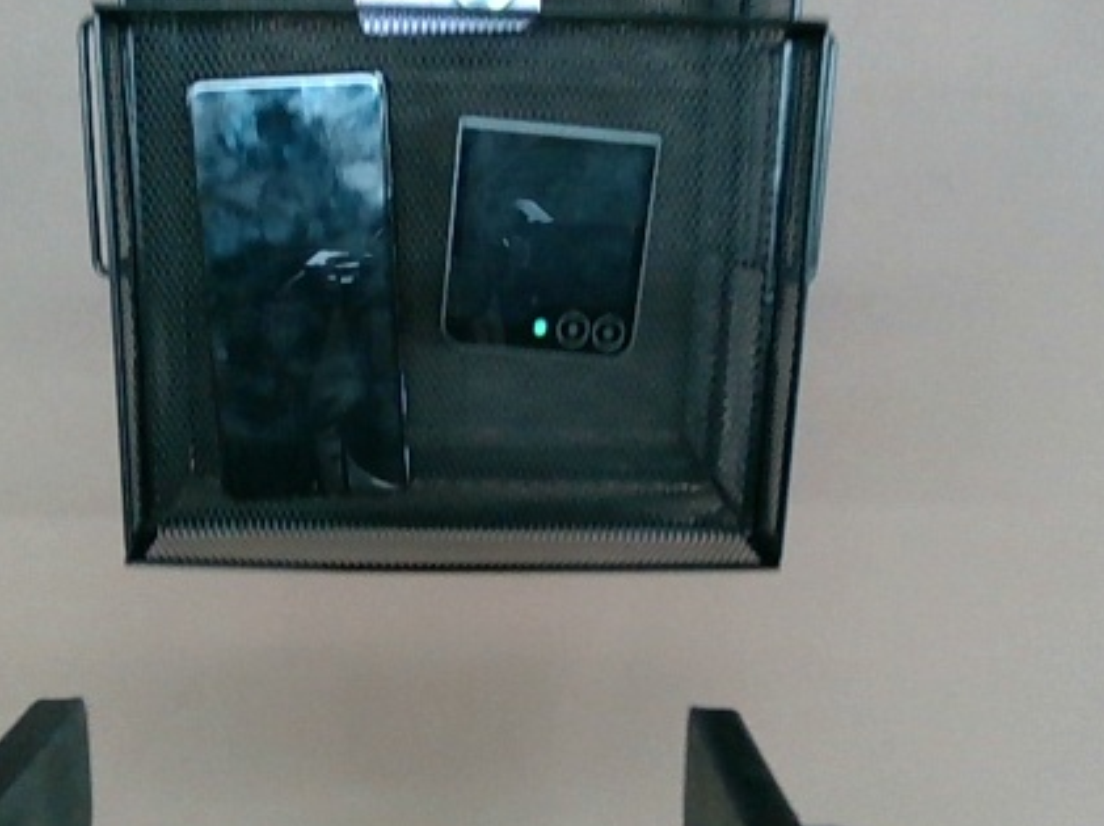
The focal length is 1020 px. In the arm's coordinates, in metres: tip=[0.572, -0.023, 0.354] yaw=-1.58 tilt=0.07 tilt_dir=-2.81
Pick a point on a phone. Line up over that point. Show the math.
Phone: at (289, 145)
Going straight down, the gripper lands at: (418, 348)
Error right in the image ≈ -0.044 m
Error up in the image ≈ 0.099 m
Image right, in the arm's axes = (cos(yaw), sin(yaw)) = (cos(-1.58), sin(-1.58)) = (-0.009, -1.000)
Image up, in the arm's axes = (-sin(yaw), cos(yaw)) = (1.000, -0.009)
Move = error right × image right + error up × image up = -0.044 × (-0.009, -1.000) + 0.099 × (1.000, -0.009) = (0.099, 0.043) m
Goal = tip + move = (0.572, -0.023) + (0.099, 0.043) = (0.671, 0.020) m
Distance to move = √(0.099² + 0.043²) = 0.108 m
Already lined up (within 0.02 m)? 0.108 ≥ 0.02, so no
